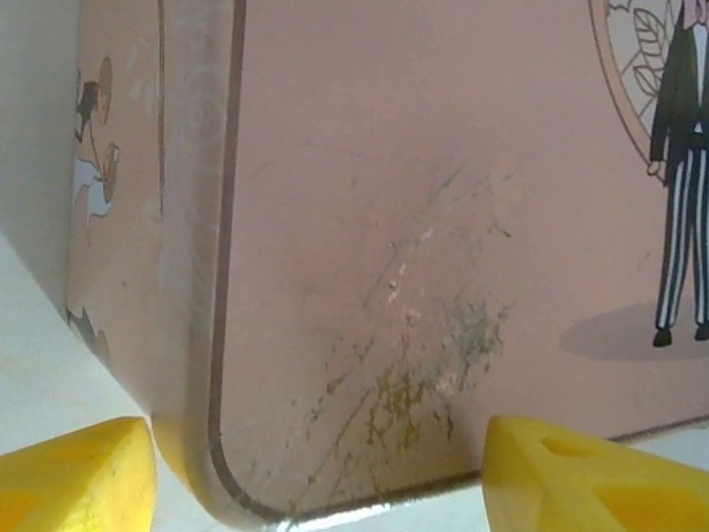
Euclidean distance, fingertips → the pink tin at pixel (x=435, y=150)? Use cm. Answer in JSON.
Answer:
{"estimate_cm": 4.7}
